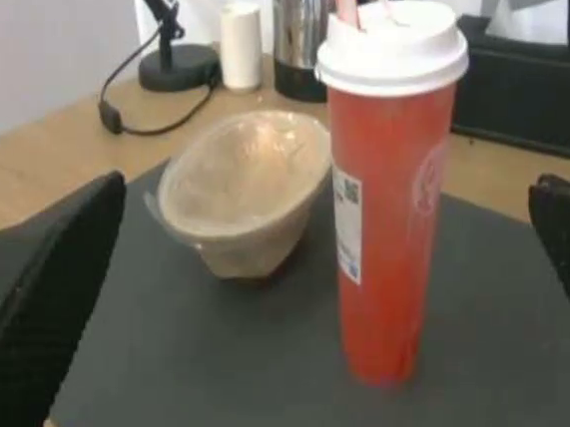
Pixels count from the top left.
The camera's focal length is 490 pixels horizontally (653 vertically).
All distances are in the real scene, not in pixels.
> How far are point (425,377) and point (168,365) from each other?
It's about 0.195 m.
> Judging by depth only, is point (168,365) nearer to the viewer than point (405,209)? Answer yes or no.
No.
> Estimate the distance that separates point (485,195) and point (272,360).
It's about 0.298 m.
> is point (209,303) more distant from the lens than point (485,195)
Answer yes or no.
No.
> Which is further into the scene, point (209,58) or point (272,360)?
Point (209,58) is further.
> What's the range from the camera to point (425,377)?
It's about 0.360 m away.
> Q: distance between point (405,209) and point (209,58)?
My estimate is 0.636 m.
